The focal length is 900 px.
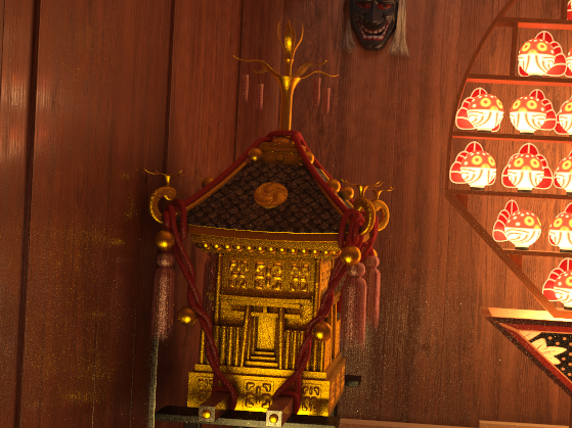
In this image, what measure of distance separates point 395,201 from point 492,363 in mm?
850

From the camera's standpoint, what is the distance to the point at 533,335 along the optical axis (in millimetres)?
3220

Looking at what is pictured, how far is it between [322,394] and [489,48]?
215 cm

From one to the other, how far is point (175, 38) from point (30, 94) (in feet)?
2.86

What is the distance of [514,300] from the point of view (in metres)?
3.96

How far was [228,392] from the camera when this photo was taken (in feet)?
7.88

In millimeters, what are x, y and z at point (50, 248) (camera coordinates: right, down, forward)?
(-459, 69, 1850)

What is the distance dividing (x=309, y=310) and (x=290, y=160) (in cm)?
42

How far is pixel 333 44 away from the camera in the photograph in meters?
4.10

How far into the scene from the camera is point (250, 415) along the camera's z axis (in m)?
2.33

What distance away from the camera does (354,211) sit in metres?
2.35

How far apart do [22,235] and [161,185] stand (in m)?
0.81

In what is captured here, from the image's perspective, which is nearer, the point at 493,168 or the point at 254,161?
the point at 254,161

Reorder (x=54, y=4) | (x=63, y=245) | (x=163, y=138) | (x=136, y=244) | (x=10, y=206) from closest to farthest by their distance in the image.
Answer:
1. (x=10, y=206)
2. (x=54, y=4)
3. (x=63, y=245)
4. (x=136, y=244)
5. (x=163, y=138)

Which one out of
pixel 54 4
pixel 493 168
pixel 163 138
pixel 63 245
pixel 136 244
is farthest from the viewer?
pixel 493 168

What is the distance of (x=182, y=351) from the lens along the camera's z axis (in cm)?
283

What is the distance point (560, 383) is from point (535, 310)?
42 centimetres

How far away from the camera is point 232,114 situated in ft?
10.8

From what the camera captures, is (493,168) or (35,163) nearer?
(35,163)

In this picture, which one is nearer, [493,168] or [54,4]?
[54,4]

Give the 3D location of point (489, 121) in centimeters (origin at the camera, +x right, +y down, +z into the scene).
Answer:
(77, -35, 337)

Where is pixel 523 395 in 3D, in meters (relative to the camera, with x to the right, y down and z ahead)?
(1.06, 0.82, 3.96)

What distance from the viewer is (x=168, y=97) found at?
255cm
